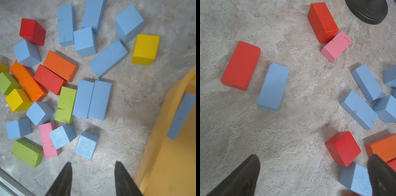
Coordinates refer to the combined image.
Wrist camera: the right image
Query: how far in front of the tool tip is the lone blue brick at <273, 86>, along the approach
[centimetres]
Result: 9.2
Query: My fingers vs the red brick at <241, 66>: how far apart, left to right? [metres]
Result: 0.094 to the left
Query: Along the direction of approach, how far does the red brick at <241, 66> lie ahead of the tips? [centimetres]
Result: 9.9
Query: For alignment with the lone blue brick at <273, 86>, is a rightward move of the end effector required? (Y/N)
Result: N.
